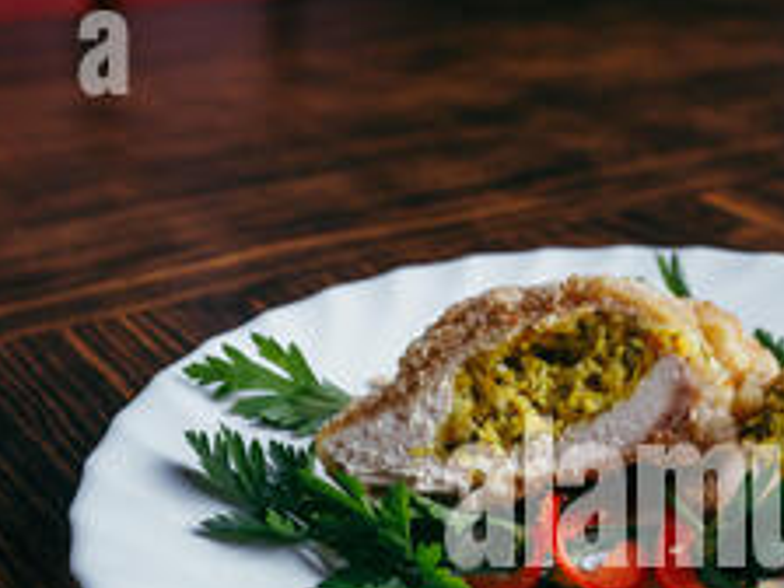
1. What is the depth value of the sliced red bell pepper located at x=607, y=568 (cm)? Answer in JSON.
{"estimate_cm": 43}
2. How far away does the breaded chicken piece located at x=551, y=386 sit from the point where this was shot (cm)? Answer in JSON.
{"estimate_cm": 48}
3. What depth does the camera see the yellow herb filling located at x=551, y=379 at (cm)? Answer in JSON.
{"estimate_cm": 48}
